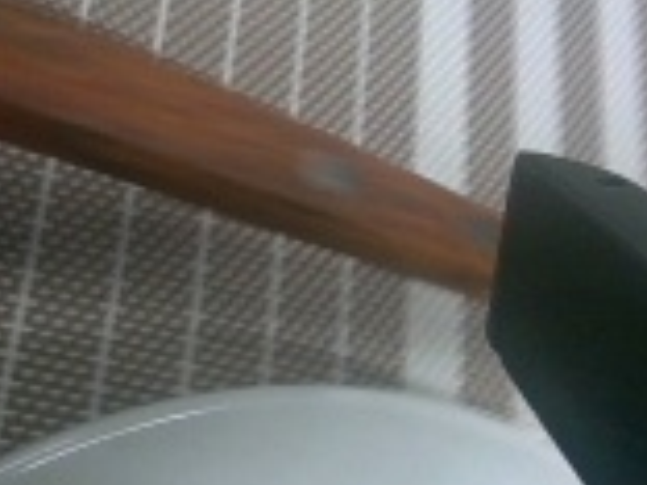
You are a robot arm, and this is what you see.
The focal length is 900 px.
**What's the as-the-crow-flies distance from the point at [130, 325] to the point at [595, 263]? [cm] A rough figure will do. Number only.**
7

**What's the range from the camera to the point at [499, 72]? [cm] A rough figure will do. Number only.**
18

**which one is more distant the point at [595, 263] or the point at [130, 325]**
point at [130, 325]

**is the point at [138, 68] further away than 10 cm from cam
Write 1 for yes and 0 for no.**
1

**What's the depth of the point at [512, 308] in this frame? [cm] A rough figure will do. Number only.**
10

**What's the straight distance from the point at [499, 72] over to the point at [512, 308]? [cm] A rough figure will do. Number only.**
9

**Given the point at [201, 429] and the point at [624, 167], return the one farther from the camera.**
point at [624, 167]

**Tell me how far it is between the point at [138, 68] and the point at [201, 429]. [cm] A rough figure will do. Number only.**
5

